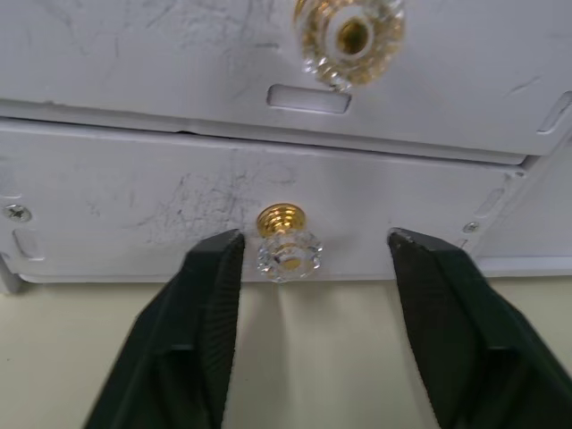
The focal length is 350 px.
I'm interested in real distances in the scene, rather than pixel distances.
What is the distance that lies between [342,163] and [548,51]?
0.171 feet

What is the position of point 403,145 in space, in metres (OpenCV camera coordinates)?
(0.031, -0.017, 0.091)

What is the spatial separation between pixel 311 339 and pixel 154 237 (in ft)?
0.19

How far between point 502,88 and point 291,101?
0.05m

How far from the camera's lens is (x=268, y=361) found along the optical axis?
0.10m

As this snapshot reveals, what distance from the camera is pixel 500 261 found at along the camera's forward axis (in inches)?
5.46

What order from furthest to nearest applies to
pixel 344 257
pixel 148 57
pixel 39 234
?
pixel 344 257, pixel 39 234, pixel 148 57

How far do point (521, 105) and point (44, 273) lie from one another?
0.448 feet

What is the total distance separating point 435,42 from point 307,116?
1.20 inches

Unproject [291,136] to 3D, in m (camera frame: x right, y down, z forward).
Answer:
(0.002, -0.018, 0.085)

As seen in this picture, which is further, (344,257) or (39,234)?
(344,257)

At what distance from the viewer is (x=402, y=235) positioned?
8.7 cm

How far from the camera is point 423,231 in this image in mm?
113

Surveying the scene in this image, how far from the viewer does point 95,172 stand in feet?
0.27

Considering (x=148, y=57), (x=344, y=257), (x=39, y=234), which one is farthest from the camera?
(x=344, y=257)

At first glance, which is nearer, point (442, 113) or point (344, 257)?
point (442, 113)

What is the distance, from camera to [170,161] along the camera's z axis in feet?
0.27

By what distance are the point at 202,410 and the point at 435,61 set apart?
8.3cm

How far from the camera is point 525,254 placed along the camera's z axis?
140mm

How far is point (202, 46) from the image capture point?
0.221 ft

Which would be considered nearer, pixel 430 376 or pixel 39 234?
pixel 430 376

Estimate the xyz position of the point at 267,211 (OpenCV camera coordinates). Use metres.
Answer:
(-0.004, 0.000, 0.094)

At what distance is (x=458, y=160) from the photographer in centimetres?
9.9
